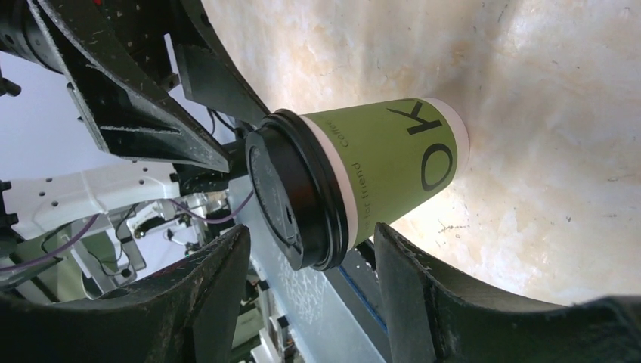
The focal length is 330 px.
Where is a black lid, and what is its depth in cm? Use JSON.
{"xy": [295, 183], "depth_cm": 14.2}
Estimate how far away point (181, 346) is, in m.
0.072
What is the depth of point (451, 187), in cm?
22.4
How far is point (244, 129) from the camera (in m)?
0.594
